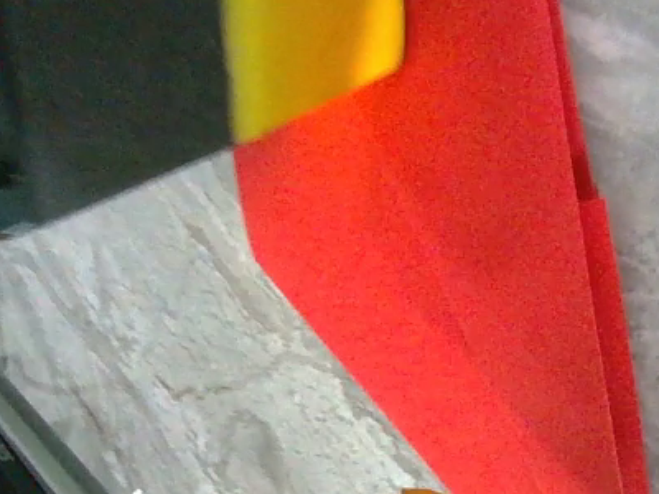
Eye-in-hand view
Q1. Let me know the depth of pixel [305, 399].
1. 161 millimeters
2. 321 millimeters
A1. 1.

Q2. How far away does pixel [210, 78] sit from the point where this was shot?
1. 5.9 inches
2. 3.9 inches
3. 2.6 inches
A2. 2.

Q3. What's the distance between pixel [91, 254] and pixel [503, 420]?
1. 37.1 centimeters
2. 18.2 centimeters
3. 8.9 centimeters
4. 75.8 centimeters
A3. 2.

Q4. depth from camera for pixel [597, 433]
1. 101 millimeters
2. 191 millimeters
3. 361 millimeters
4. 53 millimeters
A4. 1.

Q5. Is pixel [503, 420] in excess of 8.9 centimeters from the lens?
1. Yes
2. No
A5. 1.

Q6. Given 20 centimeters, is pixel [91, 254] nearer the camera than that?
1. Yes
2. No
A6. 2.

